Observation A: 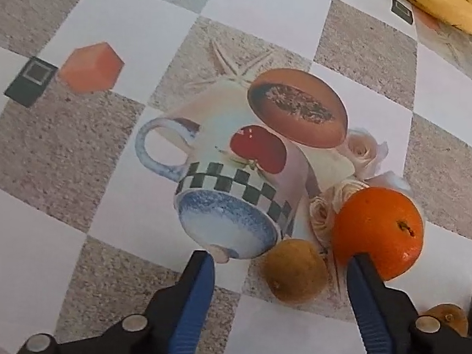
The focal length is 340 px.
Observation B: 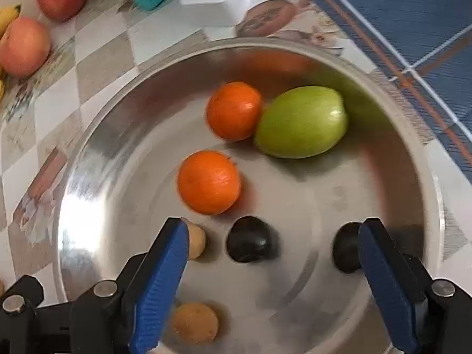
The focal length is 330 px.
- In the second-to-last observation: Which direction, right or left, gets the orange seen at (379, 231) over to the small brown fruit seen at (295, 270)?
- left
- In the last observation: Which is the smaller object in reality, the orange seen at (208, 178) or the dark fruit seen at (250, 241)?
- the dark fruit
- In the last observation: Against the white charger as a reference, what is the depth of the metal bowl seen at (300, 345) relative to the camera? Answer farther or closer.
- closer
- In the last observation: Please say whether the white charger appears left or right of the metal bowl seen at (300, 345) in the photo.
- left
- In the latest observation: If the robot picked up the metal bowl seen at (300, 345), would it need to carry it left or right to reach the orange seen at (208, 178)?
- left
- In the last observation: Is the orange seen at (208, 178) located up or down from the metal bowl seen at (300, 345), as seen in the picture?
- up
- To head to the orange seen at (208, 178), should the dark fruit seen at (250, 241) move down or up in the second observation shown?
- up
